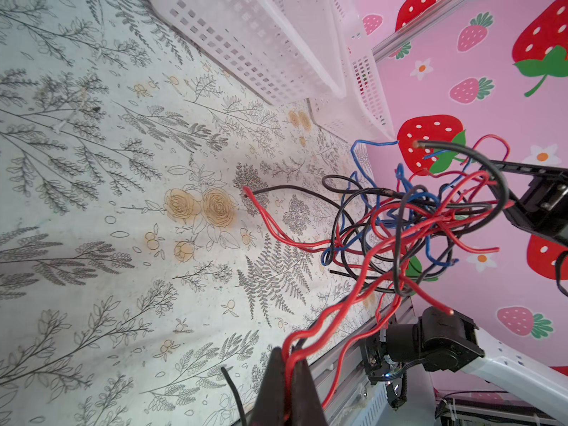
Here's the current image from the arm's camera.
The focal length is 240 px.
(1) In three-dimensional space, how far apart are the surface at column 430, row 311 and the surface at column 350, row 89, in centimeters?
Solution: roughly 38.1 cm
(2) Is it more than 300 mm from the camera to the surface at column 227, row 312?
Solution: no
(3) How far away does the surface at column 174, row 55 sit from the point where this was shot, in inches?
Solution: roughly 10.1 in
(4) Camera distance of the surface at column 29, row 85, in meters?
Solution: roughly 0.158 m
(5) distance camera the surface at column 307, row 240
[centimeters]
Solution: roughly 35.7 cm
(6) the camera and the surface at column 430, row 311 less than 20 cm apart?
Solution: no
